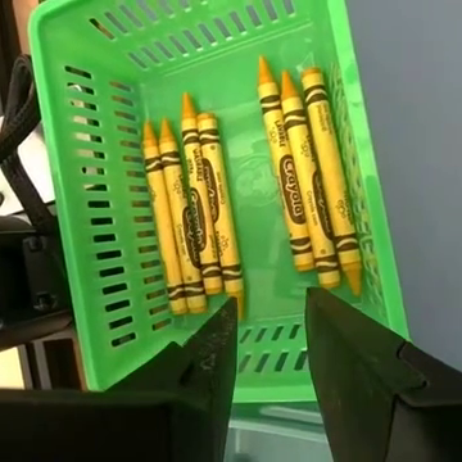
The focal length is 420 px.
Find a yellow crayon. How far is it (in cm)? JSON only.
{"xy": [267, 87], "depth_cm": 17.3}
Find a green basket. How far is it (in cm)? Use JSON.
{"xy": [125, 53], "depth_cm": 18.0}
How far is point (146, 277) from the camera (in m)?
0.188
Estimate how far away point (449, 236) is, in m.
0.161
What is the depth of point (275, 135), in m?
0.173
